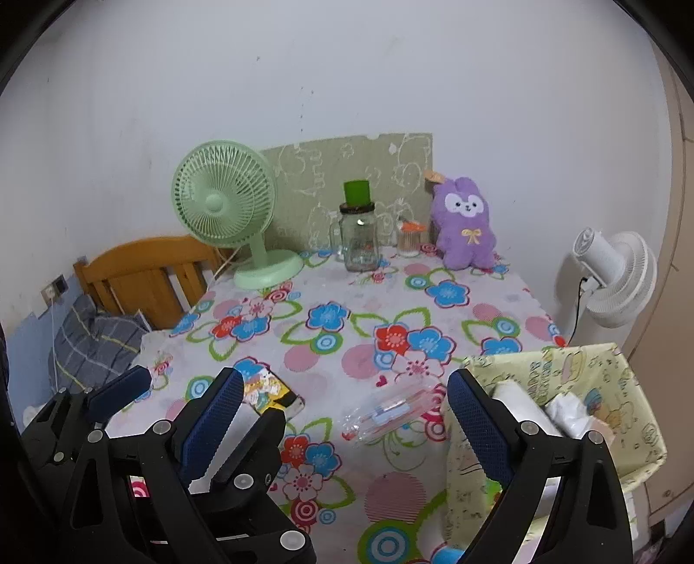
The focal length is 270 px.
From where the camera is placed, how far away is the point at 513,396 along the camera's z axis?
0.169 meters

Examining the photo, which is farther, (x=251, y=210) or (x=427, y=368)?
(x=251, y=210)

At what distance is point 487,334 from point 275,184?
0.438 metres

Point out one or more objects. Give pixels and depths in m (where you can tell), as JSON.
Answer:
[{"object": "white fan", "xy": [616, 278]}, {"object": "cartoon-print tissue pack", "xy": [271, 391], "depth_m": 0.299}, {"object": "pale yellow fabric basket", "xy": [607, 373]}, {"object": "purple plush animal", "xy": [466, 221], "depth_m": 0.500}]

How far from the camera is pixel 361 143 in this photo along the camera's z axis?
547 mm

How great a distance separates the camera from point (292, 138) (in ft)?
1.802

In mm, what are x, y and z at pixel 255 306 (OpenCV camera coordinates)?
(-175, 18, 502)

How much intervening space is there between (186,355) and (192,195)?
288 mm

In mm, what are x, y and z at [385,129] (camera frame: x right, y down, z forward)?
(94, -384, 521)

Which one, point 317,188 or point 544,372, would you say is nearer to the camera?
point 544,372

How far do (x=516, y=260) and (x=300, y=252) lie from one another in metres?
0.618

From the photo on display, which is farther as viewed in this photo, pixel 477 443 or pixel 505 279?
pixel 505 279

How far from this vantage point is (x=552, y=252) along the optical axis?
0.616 meters

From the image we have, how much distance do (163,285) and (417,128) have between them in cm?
91.4

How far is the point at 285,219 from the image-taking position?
0.665m

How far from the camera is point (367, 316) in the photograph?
433 millimetres

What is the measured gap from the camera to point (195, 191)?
40.2cm

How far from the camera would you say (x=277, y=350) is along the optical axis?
390mm
